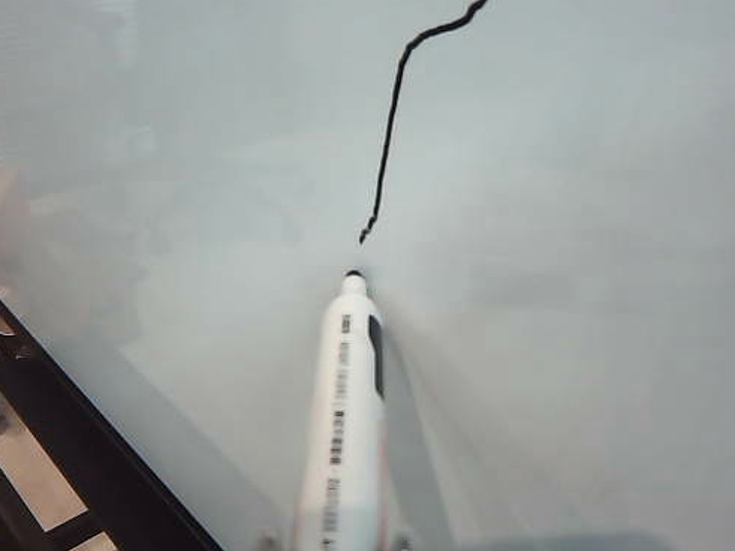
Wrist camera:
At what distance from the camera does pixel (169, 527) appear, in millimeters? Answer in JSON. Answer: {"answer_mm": 389}
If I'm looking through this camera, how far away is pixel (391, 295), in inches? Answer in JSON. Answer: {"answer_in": 7}
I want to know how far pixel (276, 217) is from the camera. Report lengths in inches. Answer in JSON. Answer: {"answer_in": 9}
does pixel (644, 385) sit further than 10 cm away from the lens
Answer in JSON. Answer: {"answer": true}
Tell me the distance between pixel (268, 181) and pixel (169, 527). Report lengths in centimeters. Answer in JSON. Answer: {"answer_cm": 26}
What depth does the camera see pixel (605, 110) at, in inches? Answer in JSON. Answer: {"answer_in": 5}
